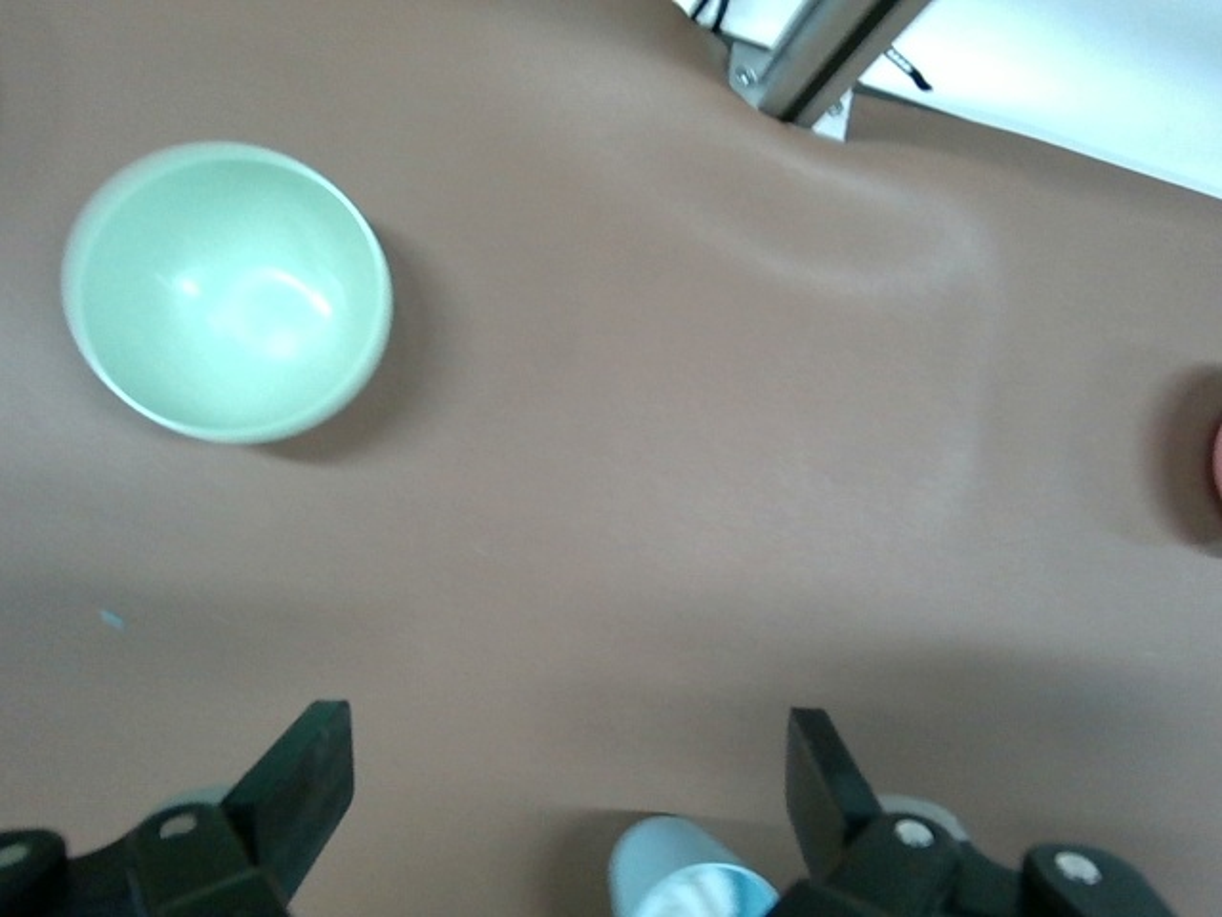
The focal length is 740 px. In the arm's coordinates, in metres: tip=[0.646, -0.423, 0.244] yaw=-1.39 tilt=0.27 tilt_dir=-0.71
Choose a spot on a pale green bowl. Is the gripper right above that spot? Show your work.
Pale green bowl: at (226, 277)
Going straight down, the gripper lands at: (505, 619)
Gap right in the image: about -0.140 m
Gap up in the image: about 0.176 m
Image right, in the arm's axes = (cos(yaw), sin(yaw)) = (cos(-1.39), sin(-1.39)) = (0.180, -0.984)
Image up, in the arm's axes = (-sin(yaw), cos(yaw)) = (0.984, 0.180)
Move = gap right * image right + gap up * image up = -0.140 * (0.180, -0.984) + 0.176 * (0.984, 0.180) = (0.148, 0.169) m
Goal = tip + move = (0.646, -0.423) + (0.148, 0.169) = (0.794, -0.254) m
Distance to move = sqrt(0.148^2 + 0.169^2) = 0.225 m
Lined up (within 0.02 m)? 0.225 >= 0.02, so no
